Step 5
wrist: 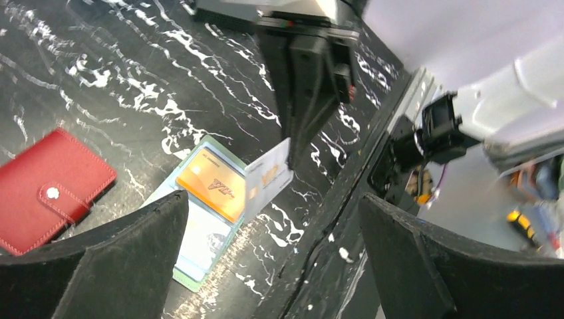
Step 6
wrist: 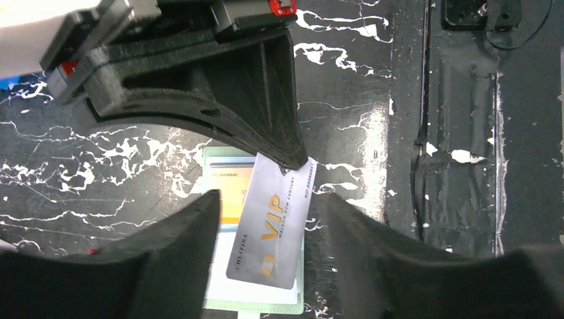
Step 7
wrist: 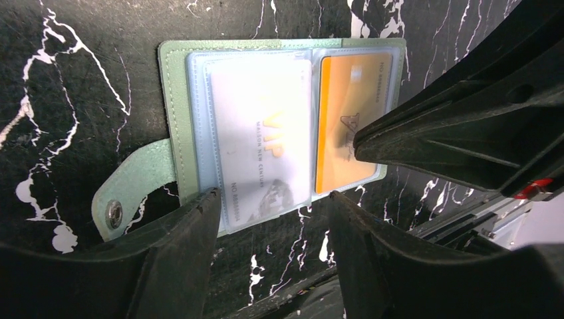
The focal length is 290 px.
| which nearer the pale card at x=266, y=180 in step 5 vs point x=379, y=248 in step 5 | point x=379, y=248 in step 5 |
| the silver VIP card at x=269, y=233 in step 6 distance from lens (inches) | 6.4 |
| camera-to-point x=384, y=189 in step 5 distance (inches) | 19.1 |
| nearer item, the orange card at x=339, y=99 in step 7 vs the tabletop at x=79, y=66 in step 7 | tabletop |
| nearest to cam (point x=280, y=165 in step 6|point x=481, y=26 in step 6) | point x=280, y=165 in step 6 |
